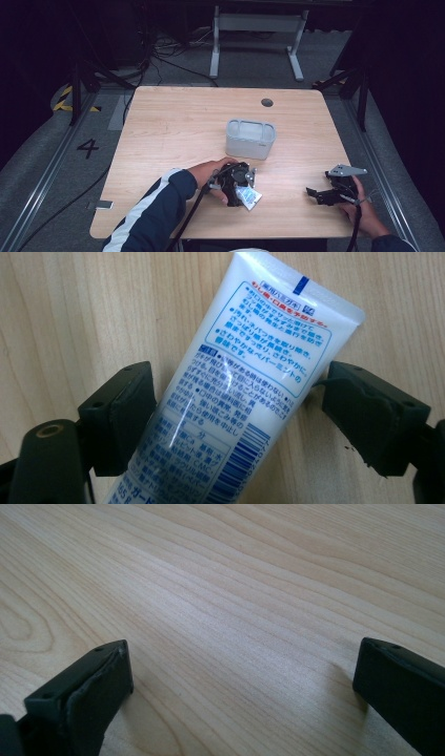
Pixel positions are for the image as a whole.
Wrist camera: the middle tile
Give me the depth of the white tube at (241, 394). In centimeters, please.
It's about 8.9 cm away.

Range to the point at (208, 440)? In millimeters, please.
Somewhere near 81 mm.

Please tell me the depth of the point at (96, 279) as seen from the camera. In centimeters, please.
The depth is 10.8 cm.

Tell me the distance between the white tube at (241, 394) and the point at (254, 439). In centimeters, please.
Close to 1.9 cm.

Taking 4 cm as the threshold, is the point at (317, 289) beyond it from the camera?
Yes.

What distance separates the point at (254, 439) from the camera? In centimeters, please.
9.0 cm.

